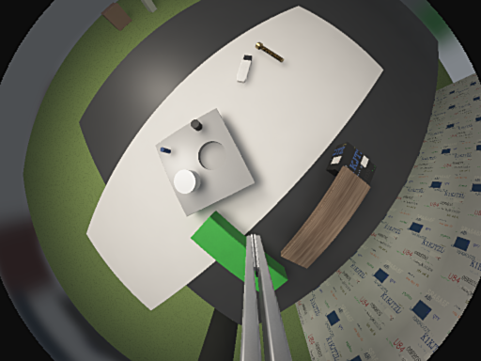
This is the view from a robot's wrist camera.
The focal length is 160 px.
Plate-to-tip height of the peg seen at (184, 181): 2 centimeters
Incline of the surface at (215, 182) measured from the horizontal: 0°
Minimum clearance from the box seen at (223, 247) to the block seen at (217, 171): 1 centimeter
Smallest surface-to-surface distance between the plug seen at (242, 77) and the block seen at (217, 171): 5 centimeters
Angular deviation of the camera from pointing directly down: 5°
